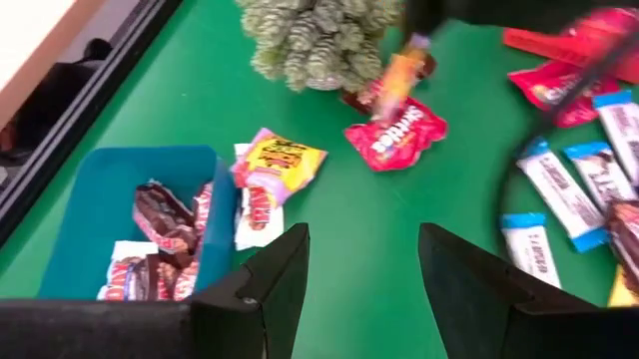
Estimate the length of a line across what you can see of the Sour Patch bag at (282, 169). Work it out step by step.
Physical size ≈ 6.2 cm
Edges: (249, 149), (306, 183)
Size in pixels = √((306 - 249)² + (183 - 149)²) = 66 px
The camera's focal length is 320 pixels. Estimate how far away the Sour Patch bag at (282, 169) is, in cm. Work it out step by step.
Depth = focal length × physical size / size in pixels = 320 × 6.2 / 66 = 30.1 cm
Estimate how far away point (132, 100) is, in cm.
37.6
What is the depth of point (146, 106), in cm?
37.0
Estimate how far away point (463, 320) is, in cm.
7.5
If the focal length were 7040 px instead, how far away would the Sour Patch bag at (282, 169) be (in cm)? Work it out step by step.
Depth = focal length × physical size / size in pixels = 7040 × 6.2 / 66 = 661.3 cm
